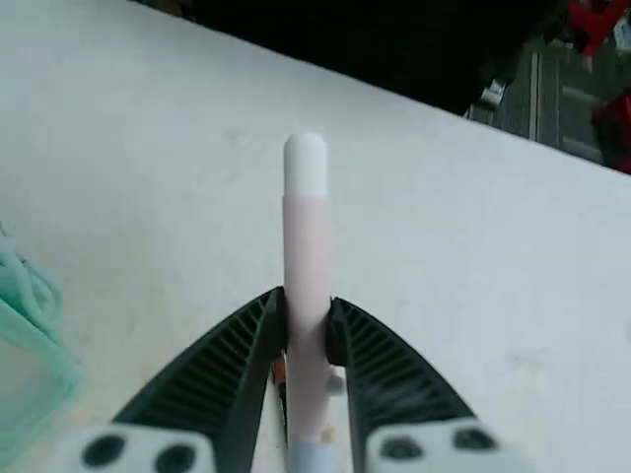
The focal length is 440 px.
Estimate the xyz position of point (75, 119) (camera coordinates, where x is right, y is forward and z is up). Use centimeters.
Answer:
(-20.5, 36.6, 9.6)

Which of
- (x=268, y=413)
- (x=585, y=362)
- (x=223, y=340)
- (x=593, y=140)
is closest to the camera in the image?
(x=223, y=340)

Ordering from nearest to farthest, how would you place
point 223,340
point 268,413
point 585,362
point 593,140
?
point 223,340 → point 268,413 → point 585,362 → point 593,140

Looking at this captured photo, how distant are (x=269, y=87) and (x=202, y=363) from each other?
364 mm

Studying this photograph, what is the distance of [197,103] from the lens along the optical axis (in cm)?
39.6

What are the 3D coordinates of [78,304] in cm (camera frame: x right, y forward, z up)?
(-16.9, 30.7, -4.6)

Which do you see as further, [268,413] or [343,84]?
[343,84]

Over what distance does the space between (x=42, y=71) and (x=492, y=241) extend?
418mm

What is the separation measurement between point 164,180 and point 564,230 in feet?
1.196

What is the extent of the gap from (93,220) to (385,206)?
9.23 inches

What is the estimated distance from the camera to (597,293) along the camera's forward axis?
1.315 feet

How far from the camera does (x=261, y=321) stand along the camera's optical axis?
11.3cm

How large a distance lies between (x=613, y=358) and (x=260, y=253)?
30.9 cm

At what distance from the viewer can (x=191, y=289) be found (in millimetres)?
327

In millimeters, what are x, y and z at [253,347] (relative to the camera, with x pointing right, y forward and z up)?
(-17, 104, -26)

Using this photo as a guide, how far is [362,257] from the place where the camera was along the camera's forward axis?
0.368m

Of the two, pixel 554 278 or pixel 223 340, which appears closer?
pixel 223 340

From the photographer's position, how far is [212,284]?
33.1 centimetres

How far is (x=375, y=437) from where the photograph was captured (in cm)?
7.9

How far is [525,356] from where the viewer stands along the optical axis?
360mm

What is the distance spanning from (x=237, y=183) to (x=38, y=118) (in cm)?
16.6

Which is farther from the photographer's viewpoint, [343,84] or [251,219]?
[343,84]

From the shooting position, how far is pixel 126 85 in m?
0.390
